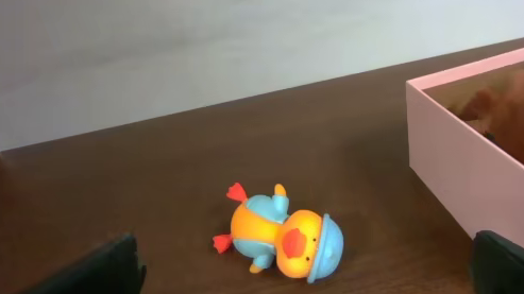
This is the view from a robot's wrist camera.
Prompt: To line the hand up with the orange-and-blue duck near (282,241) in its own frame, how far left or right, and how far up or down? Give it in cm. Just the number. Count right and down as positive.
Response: (-2.2, 12.7)

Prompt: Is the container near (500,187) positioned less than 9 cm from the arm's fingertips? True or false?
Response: False

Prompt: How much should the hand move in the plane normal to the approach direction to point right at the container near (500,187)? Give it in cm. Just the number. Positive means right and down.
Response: (13.0, 6.6)

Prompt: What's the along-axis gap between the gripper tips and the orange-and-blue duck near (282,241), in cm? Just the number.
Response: 13.5

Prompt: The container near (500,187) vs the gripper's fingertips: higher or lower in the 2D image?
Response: Higher

